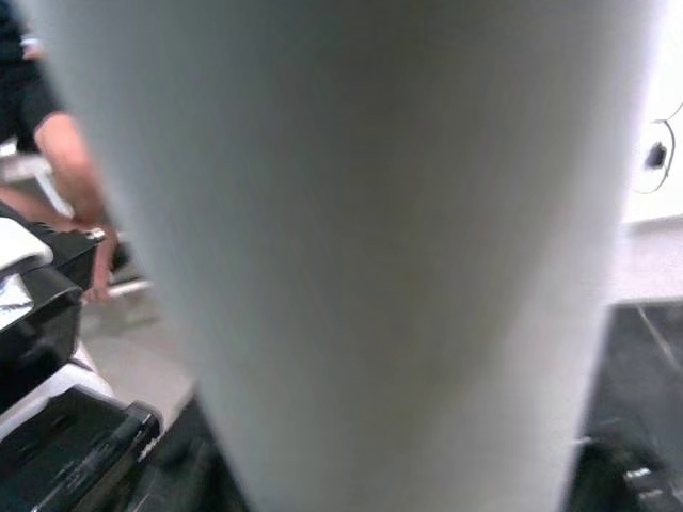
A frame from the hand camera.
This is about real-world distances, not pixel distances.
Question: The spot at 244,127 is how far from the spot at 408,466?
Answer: 2.0 inches

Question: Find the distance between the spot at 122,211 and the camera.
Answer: 2.3 inches

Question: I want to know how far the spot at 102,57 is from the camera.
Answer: 1.7 inches

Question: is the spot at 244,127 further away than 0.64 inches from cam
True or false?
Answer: true

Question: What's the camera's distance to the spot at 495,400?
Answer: 2.2 inches

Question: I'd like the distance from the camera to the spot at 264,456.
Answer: 2.7 inches

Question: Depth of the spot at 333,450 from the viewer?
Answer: 2.4 inches

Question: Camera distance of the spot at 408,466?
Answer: 2.5 inches

